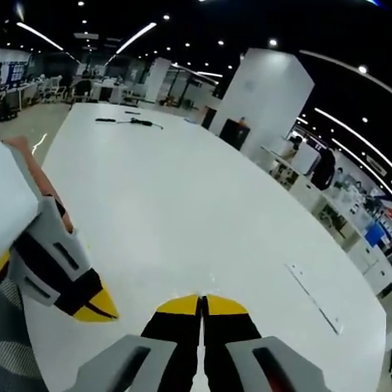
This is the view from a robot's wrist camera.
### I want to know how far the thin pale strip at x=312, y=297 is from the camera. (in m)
0.338 m

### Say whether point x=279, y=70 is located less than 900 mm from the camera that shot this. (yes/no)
no

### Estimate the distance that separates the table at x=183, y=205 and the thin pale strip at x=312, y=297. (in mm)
445 mm

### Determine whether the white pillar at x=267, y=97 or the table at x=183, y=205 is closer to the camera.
the table

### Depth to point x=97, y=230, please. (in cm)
28.6 cm

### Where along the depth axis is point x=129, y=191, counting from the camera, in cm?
41.6 cm

